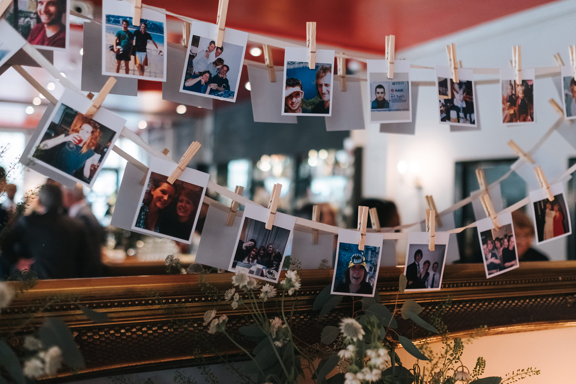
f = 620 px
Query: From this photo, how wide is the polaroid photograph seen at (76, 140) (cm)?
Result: My estimate is 9.0 centimetres.
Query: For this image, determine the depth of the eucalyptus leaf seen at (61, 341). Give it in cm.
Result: About 68.2 centimetres.
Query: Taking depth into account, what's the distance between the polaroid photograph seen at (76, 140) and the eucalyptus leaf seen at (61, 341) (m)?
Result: 0.255 metres or so.
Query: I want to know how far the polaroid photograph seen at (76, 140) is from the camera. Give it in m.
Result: It's 0.790 metres away.
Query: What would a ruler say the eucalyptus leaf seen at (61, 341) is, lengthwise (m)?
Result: 0.067 metres end to end.
